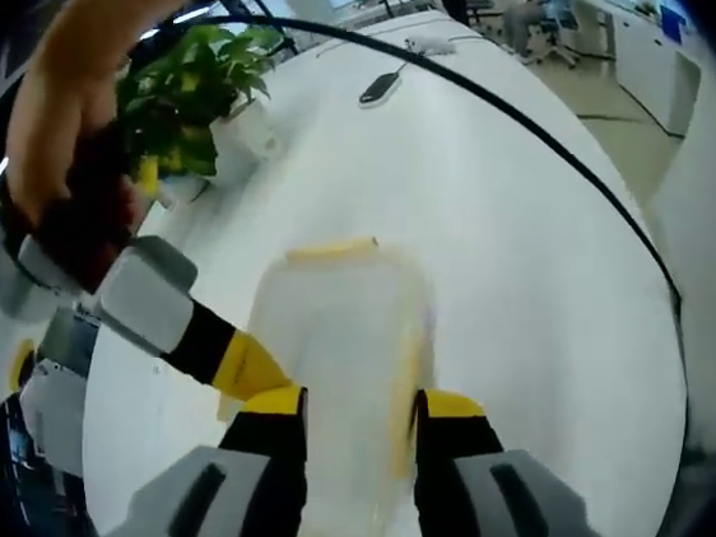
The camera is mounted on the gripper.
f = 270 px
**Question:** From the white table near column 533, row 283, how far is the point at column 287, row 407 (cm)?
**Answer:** approximately 18.1 centimetres

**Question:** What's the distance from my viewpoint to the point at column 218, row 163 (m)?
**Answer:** approximately 0.397 metres

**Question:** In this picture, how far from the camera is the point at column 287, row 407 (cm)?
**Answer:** approximately 8.0 centimetres

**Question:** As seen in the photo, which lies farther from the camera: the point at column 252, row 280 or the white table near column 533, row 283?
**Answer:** the point at column 252, row 280

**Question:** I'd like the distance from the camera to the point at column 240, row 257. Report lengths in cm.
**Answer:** approximately 33.0 centimetres

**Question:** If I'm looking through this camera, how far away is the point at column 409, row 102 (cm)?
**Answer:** approximately 35.9 centimetres

